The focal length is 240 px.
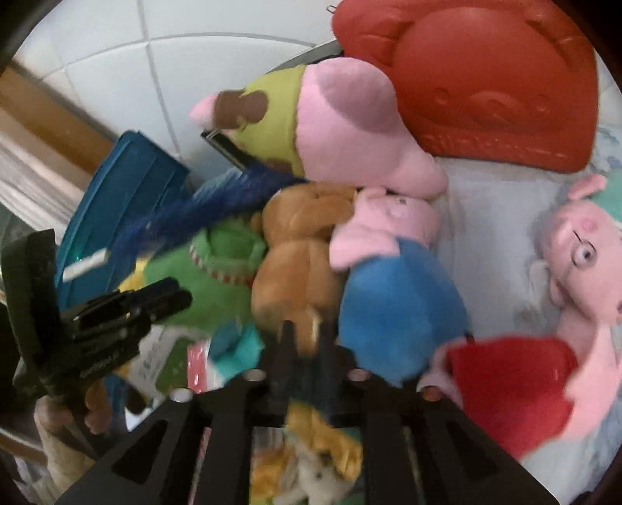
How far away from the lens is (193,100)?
0.445 m

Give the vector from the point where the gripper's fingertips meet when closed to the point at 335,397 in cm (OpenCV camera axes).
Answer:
(0.9, 1.1, -5.4)

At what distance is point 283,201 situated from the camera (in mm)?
251

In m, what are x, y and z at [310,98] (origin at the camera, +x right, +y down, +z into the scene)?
(0.003, -0.133, 0.159)

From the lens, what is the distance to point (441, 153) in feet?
0.823

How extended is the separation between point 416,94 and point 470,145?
0.094 metres

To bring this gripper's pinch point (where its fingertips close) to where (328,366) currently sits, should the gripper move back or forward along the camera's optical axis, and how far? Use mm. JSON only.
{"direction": "back", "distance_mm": 39}

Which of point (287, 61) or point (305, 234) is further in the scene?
point (287, 61)

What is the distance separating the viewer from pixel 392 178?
0.222m

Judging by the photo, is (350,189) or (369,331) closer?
(369,331)

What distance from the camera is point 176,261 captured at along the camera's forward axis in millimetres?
225

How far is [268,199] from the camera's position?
0.278 metres

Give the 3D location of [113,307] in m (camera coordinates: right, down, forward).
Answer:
(-0.110, 0.025, 0.103)

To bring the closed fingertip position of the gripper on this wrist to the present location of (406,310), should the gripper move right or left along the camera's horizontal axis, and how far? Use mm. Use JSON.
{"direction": "right", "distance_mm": 64}

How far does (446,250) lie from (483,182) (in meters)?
0.106

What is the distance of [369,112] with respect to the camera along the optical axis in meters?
0.151

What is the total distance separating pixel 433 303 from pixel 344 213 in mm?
111

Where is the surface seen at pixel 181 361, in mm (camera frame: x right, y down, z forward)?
(-145, 114, 236)

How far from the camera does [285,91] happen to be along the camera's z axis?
162mm

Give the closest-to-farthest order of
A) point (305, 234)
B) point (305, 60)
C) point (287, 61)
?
point (305, 234) → point (305, 60) → point (287, 61)

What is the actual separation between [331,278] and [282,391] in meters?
0.120

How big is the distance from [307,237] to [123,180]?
1.253 ft

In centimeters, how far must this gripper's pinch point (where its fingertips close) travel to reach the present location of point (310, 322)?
3.8

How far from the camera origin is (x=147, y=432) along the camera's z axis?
0.047 metres

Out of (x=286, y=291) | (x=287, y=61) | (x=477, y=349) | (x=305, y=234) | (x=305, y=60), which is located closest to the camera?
(x=477, y=349)

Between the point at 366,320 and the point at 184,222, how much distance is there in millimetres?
217

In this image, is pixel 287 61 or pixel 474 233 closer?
pixel 474 233
